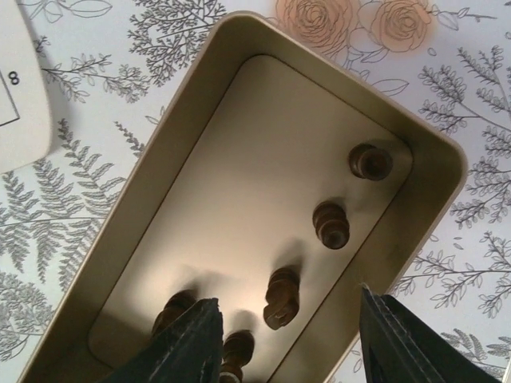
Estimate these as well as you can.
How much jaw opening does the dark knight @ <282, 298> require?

16 millimeters

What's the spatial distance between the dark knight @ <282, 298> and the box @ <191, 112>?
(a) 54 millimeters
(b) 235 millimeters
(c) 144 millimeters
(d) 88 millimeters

d

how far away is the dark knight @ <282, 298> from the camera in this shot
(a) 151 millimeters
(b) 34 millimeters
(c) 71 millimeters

a

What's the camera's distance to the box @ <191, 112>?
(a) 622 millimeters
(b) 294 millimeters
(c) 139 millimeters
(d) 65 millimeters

c

